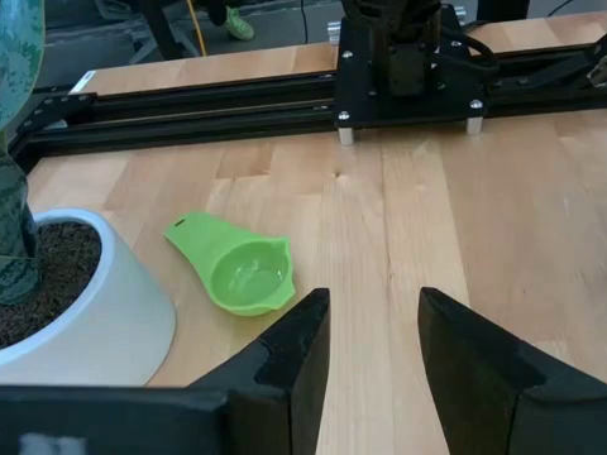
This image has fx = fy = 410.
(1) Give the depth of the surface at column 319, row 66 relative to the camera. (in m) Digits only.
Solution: 0.443
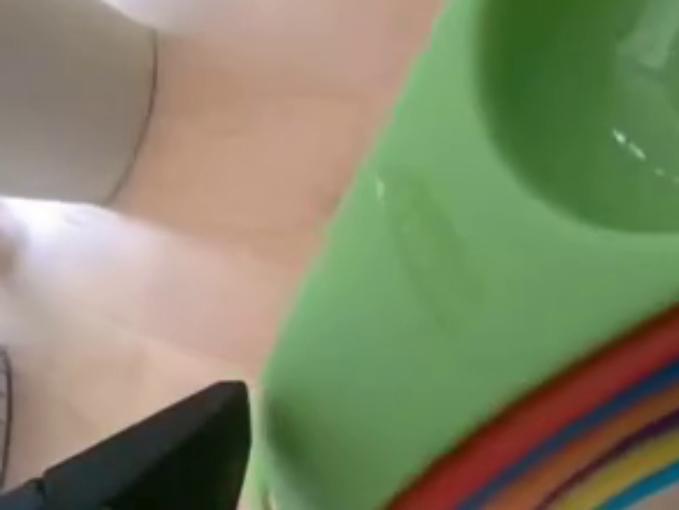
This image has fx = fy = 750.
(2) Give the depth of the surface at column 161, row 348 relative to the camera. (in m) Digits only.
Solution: 0.304
